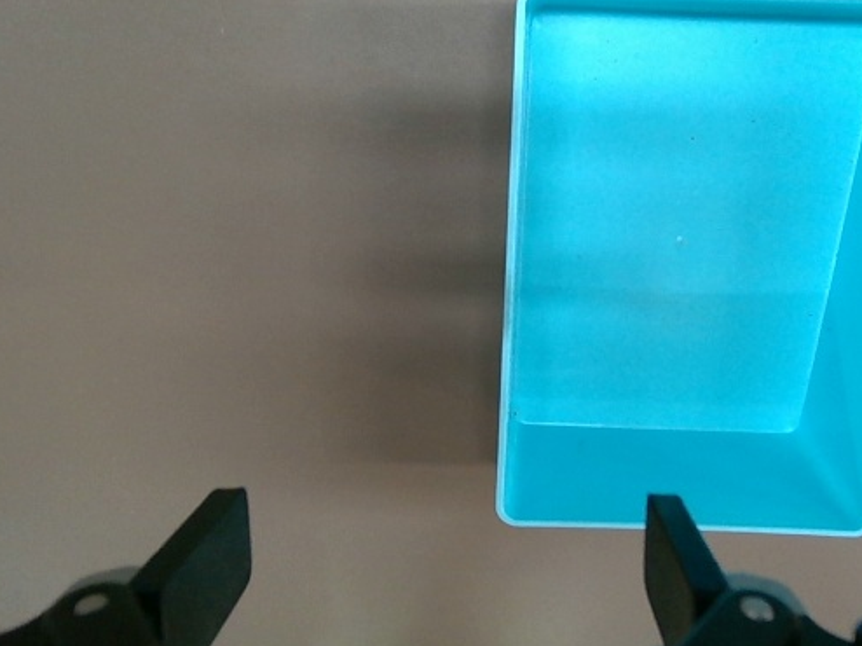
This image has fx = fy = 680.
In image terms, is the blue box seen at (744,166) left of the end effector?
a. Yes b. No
b
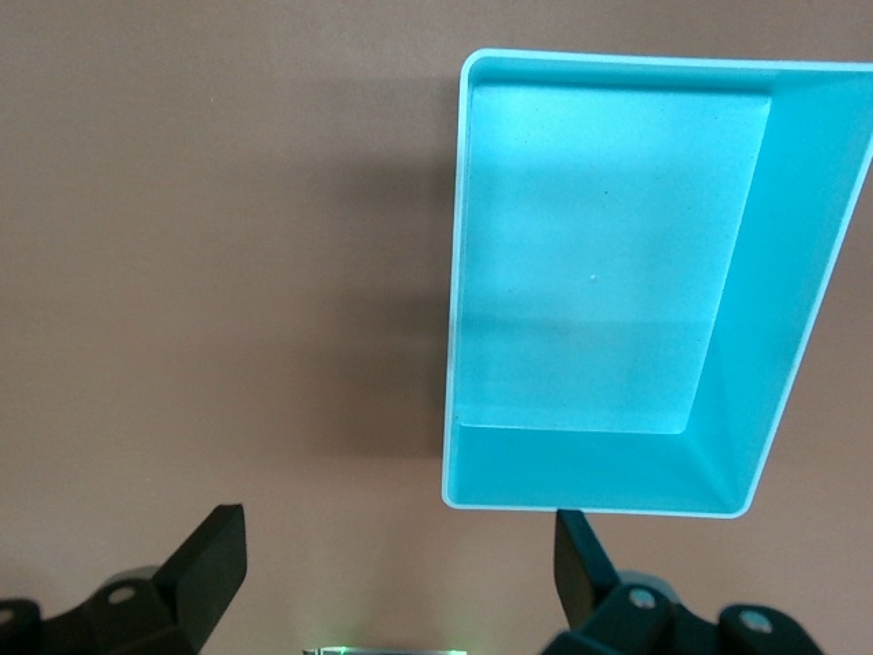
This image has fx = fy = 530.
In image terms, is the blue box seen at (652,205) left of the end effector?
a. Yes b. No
b
